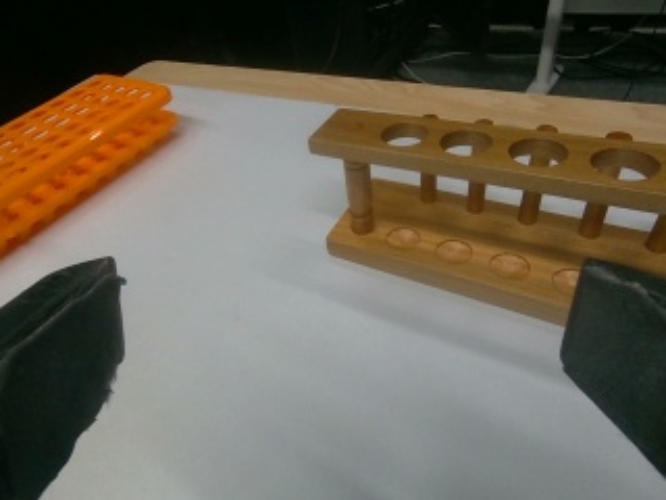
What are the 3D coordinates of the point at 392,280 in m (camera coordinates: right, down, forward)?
(0.034, 0.018, 0.270)

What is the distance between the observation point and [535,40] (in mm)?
1921

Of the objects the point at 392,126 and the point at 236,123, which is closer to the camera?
the point at 392,126

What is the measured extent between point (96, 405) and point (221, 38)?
1.712 metres

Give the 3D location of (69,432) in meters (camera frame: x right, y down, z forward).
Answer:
(-0.041, 0.028, 0.066)

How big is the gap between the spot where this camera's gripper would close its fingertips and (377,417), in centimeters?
12.3

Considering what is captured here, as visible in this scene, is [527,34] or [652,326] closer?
[652,326]

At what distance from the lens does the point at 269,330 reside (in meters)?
0.255

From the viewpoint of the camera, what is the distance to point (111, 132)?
0.373 m

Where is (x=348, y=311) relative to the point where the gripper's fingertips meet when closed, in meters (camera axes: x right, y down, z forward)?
(0.009, 0.028, 0.145)

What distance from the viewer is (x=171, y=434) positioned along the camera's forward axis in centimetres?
21.6

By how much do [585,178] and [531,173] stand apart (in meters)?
0.019

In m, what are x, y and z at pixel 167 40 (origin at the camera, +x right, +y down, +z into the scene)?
(-0.559, -0.707, 1.479)

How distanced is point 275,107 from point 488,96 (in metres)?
0.206

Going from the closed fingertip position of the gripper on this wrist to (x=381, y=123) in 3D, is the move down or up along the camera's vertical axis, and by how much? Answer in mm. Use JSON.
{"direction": "up", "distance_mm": 70}

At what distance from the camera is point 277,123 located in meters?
0.429

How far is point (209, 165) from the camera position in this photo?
39.1 centimetres

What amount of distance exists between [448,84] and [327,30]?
532 mm

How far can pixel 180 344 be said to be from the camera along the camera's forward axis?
0.255m

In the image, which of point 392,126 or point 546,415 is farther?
point 392,126

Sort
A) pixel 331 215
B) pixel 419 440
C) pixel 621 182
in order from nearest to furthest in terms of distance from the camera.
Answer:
pixel 621 182 → pixel 419 440 → pixel 331 215

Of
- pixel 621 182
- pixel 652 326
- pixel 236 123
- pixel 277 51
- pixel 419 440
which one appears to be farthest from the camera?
pixel 277 51

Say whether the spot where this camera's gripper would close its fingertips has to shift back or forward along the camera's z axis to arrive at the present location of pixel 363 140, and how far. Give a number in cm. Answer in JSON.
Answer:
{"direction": "forward", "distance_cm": 11.1}

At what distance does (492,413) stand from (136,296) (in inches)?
8.66

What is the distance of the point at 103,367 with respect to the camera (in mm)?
74

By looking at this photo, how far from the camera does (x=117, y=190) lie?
0.385 meters

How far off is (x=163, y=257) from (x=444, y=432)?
0.215 metres
